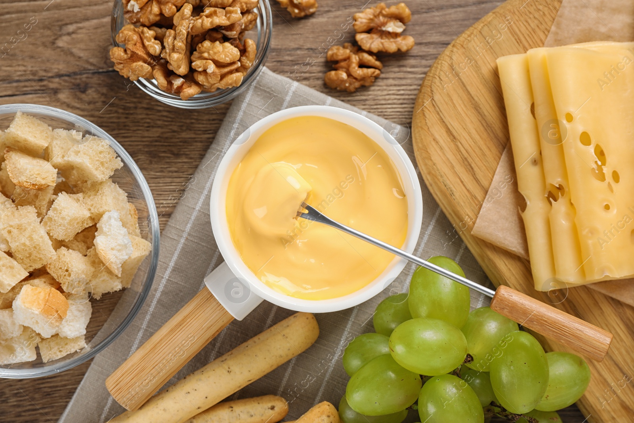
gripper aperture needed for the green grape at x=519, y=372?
24 millimeters
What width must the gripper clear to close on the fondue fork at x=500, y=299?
11 millimeters
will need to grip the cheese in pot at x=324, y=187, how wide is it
82 millimeters
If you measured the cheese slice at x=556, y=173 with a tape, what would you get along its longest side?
116 millimeters
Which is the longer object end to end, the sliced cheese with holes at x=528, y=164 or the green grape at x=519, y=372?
the sliced cheese with holes
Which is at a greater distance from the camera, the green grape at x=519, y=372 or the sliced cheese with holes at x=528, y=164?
the sliced cheese with holes
